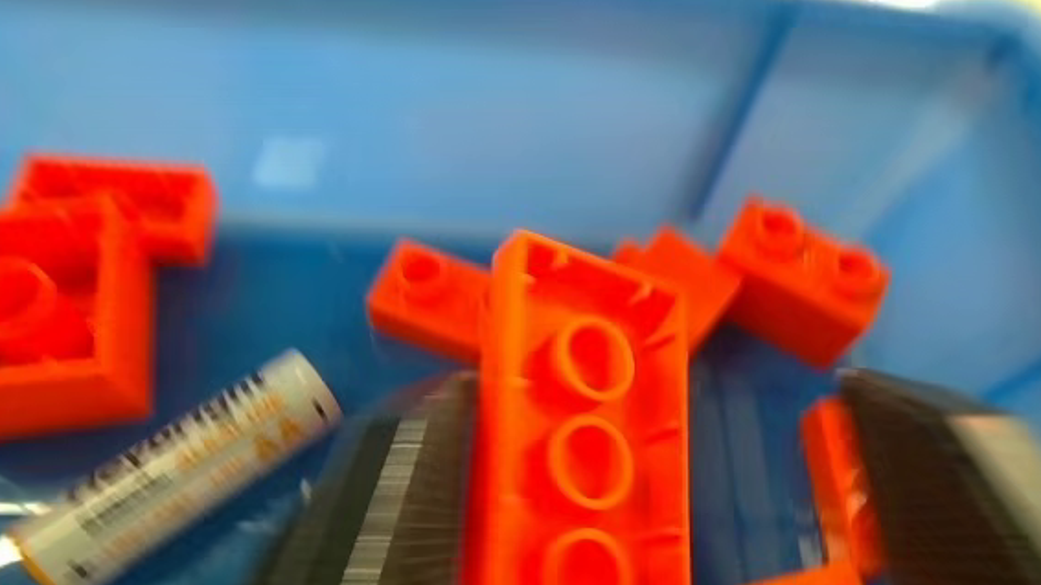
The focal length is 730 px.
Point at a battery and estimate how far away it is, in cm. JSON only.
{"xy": [171, 471], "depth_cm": 11.5}
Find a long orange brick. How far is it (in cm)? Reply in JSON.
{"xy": [587, 479], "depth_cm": 10.1}
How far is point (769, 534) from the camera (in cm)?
13.6
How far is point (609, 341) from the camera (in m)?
0.109
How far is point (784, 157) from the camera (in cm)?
14.7
